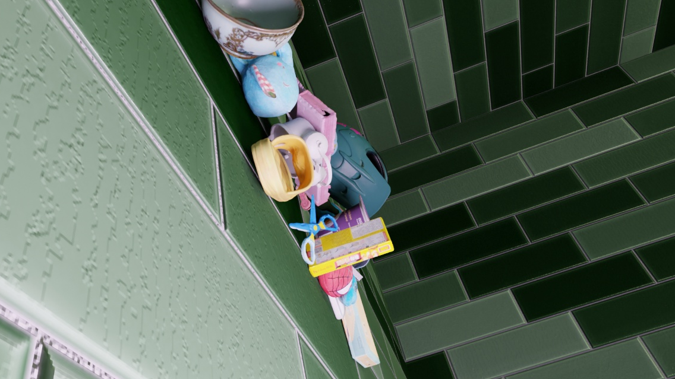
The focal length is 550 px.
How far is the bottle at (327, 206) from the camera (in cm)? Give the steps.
Edge pixels: (315, 209), (342, 209)
Actual span across the line of sight ~ 6.3 cm
Span in the image = 342 - 315 = 27 px
Depth = focal length * actual span / span in the image = 550 * 6.3 / 27 = 128.3 cm
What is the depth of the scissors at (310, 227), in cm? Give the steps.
Edge pixels: (335, 218), (301, 255)
Actual span across the line of sight ~ 9.0 cm
Span in the image = sqrt((335 - 301)**2 + (255 - 218)**2) = 50 px
Depth = focal length * actual span / span in the image = 550 * 9.0 / 50 = 99.0 cm
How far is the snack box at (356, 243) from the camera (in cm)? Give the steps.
Edge pixels: (308, 267), (391, 240)
Actual span across the line of sight ~ 15.7 cm
Span in the image = sqrt((391 - 308)**2 + (267 - 240)**2) = 87 px
Depth = focal length * actual span / span in the image = 550 * 15.7 / 87 = 99.3 cm
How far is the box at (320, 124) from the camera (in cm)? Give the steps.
Edge pixels: (306, 89), (318, 206)
Actual span across the line of sight ~ 23.2 cm
Span in the image = sqrt((318 - 306)**2 + (206 - 89)**2) = 118 px
Depth = focal length * actual span / span in the image = 550 * 23.2 / 118 = 108.1 cm
